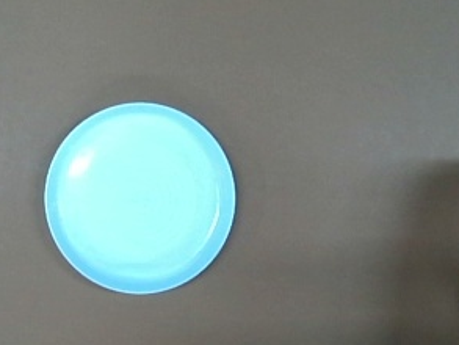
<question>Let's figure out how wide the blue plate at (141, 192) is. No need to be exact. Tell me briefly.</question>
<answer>The blue plate at (141, 192) has a width of 0.18 m.</answer>
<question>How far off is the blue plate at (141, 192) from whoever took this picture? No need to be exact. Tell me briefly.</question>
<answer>The camera is separated from the blue plate at (141, 192) by 0.61 m.</answer>
